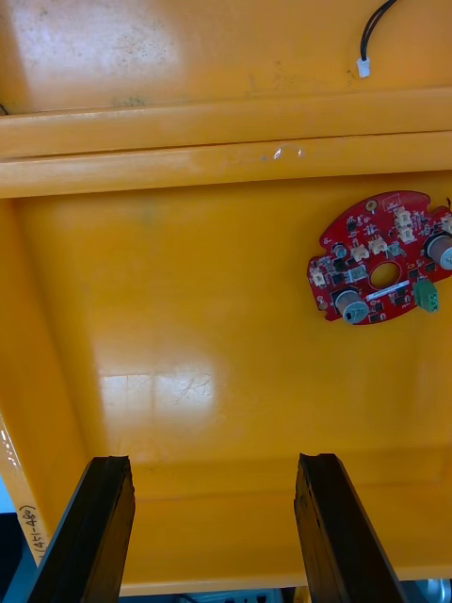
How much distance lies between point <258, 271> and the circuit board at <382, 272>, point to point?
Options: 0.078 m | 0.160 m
0.078 m
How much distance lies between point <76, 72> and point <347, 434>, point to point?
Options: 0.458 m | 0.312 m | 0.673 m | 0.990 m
0.312 m
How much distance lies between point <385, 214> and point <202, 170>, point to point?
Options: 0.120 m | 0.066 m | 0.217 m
0.120 m
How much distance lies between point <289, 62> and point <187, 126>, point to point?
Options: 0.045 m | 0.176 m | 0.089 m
0.089 m
